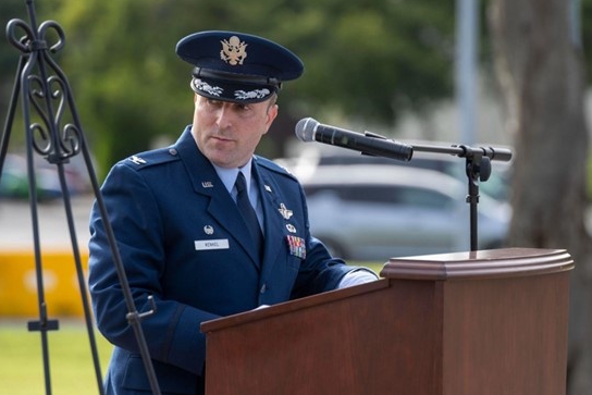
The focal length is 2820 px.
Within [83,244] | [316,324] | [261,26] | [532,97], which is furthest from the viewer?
[261,26]

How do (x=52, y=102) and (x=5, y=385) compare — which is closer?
(x=52, y=102)

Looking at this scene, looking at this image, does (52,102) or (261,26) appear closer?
(52,102)

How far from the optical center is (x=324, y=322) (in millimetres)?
5562

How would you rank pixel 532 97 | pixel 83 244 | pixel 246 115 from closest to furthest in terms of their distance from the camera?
pixel 246 115
pixel 532 97
pixel 83 244

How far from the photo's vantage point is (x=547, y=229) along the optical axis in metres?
20.4

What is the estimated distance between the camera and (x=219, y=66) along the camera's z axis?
6.74 meters

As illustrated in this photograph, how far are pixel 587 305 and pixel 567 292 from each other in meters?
14.6

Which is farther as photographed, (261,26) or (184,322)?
(261,26)

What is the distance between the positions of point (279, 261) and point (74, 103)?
1532 mm

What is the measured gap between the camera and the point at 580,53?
21446 millimetres

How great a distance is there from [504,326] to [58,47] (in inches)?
43.2

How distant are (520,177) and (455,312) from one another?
51.3 ft

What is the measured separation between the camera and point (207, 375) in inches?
229

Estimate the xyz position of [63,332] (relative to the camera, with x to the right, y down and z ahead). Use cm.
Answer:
(-229, 133, 2785)

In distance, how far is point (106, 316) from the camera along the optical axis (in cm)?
629

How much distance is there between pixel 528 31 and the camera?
20464 mm

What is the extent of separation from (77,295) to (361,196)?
13902mm

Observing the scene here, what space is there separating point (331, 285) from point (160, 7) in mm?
69685

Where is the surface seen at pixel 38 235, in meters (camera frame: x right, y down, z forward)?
(-0.52, 0.08, 5.65)

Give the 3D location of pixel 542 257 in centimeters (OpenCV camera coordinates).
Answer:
(51, 12, 581)

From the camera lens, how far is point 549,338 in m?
5.88

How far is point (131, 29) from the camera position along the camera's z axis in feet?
255
